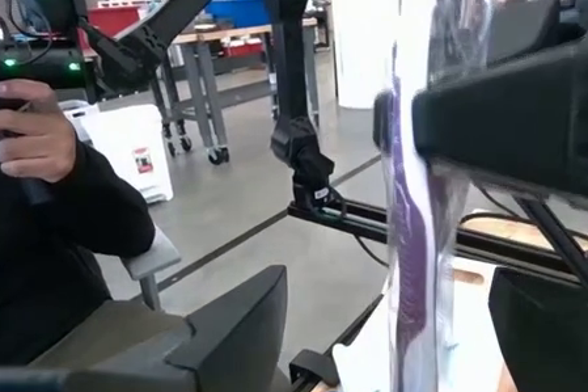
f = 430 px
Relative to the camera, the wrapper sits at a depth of 3 in.
